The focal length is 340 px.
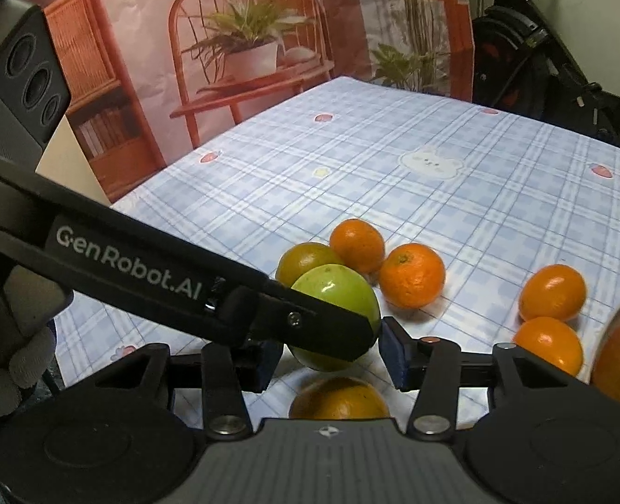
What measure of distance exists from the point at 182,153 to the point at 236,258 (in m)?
0.738

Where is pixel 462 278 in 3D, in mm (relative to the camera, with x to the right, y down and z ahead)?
(99, 18, 212)

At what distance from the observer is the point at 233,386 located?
2.87 inches

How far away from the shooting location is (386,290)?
0.649 feet

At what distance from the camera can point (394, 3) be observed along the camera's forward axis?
78.9cm

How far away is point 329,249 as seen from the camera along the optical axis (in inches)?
8.05

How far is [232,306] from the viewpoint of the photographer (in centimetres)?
8.4

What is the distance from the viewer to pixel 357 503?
0.130ft

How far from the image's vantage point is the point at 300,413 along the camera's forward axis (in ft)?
0.433

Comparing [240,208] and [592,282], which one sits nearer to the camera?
[592,282]

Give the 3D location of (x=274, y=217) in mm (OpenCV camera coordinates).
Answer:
(-31, -30, 303)

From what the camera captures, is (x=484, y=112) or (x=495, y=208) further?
(x=484, y=112)

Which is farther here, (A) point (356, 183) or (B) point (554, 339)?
(A) point (356, 183)

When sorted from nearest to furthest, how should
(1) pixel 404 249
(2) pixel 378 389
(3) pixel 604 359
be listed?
(3) pixel 604 359 < (2) pixel 378 389 < (1) pixel 404 249

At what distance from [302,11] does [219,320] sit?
927 millimetres

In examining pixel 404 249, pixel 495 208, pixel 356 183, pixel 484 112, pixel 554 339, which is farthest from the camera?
pixel 484 112

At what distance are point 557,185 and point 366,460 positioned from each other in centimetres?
31.3

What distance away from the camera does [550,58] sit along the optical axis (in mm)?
740

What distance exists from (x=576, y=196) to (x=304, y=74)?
807 mm

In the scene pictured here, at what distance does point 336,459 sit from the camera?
0.163ft

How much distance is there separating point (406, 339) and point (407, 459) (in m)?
0.058

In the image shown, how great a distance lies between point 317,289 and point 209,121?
873 mm

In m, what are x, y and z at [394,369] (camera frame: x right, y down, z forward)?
(0.027, 0.038, 0.104)
